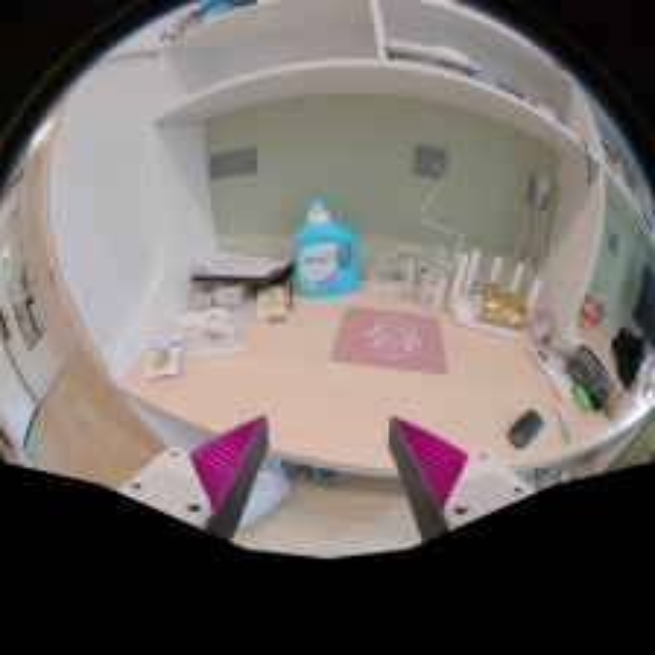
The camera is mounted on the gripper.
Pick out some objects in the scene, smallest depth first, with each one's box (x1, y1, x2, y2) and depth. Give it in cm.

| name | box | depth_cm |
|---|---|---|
| black computer mouse | [509, 409, 544, 447] | 35.8 |
| white snack packet | [146, 330, 187, 380] | 53.8 |
| clear plastic bag | [167, 301, 254, 363] | 56.9 |
| gold package | [477, 284, 526, 330] | 57.2 |
| pink mouse pad | [333, 307, 447, 374] | 61.0 |
| clear plastic bottle | [421, 246, 447, 313] | 62.8 |
| blue detergent bottle | [295, 199, 360, 298] | 64.8 |
| white wifi router | [450, 249, 541, 342] | 65.8 |
| beige small box | [257, 281, 292, 325] | 69.4 |
| white power strip | [363, 281, 406, 298] | 75.9 |

